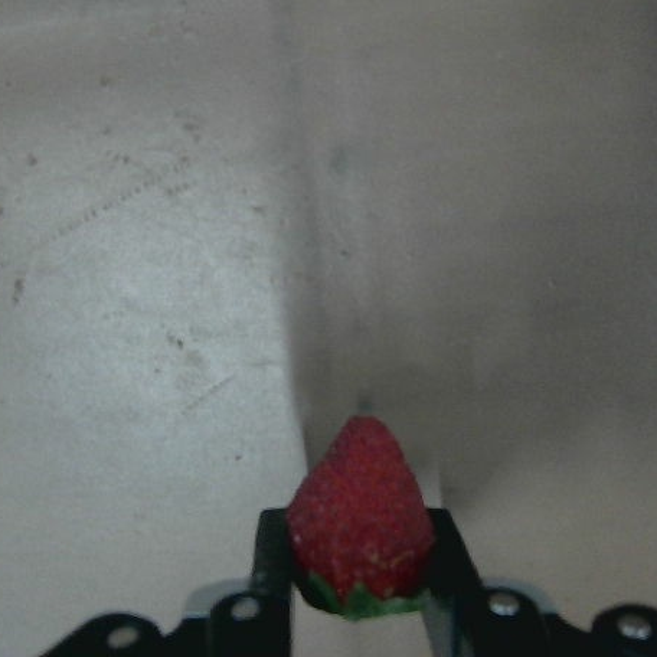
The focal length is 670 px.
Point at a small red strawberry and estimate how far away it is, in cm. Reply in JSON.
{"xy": [362, 528], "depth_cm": 13.0}
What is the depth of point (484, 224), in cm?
14.5
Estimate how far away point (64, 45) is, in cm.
14.2
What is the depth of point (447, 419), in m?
0.157
